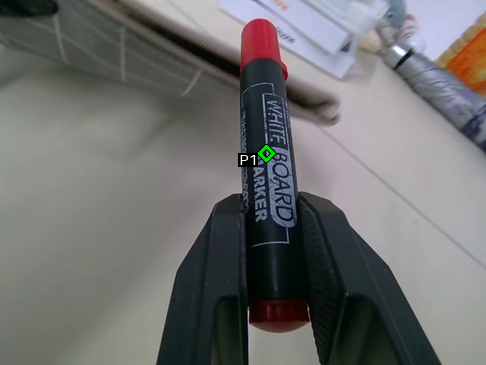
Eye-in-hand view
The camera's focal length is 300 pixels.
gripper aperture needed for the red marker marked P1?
1.6 cm
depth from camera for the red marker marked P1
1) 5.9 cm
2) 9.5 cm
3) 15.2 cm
2)
